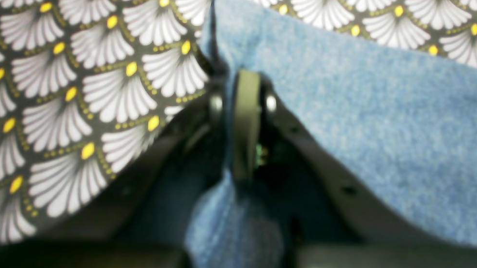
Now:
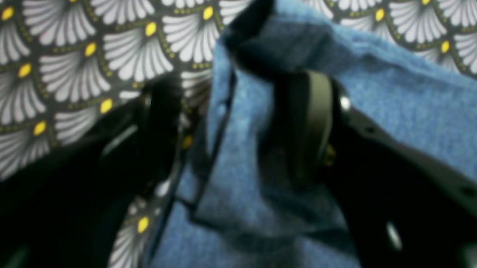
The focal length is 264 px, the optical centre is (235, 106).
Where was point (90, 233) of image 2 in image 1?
on the gripper
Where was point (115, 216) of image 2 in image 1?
on the gripper
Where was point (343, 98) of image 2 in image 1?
moved
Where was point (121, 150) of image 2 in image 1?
on the gripper
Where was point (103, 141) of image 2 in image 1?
on the gripper
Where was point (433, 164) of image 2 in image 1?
on the gripper
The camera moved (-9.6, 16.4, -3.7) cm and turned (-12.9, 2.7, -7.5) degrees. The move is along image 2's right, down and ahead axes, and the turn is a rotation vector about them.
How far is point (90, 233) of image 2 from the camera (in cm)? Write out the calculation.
In image 1: it moves with the camera, so can't triangulate
Depth by eye ≈ 6.9 cm
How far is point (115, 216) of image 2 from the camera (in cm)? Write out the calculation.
In image 1: it moves with the camera, so can't triangulate
Depth by eye ≈ 8.0 cm
